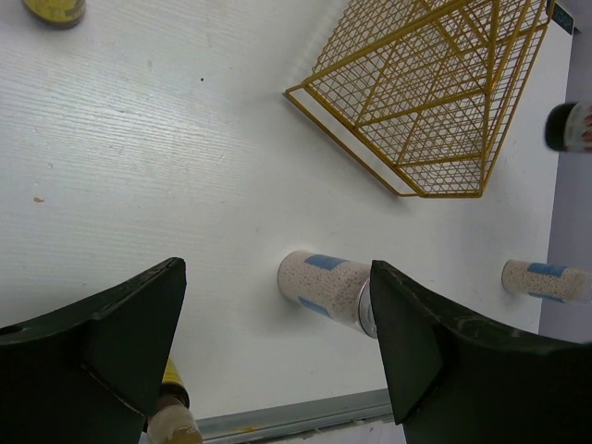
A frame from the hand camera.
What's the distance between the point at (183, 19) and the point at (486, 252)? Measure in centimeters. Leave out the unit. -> 56.6
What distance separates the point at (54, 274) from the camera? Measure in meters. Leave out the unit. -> 0.303
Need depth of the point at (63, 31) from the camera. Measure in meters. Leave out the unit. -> 0.295
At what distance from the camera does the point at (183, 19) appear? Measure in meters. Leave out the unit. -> 0.342
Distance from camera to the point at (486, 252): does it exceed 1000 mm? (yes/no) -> No
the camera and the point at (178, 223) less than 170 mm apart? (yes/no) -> No
